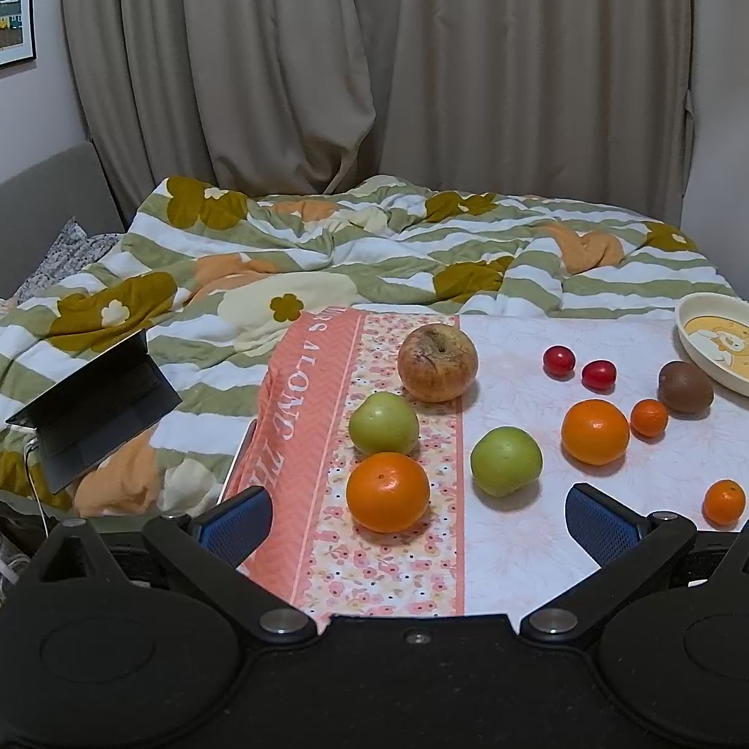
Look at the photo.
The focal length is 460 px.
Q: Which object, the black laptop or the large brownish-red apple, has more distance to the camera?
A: the black laptop
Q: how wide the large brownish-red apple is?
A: 69 mm
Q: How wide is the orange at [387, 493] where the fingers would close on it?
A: 57 mm
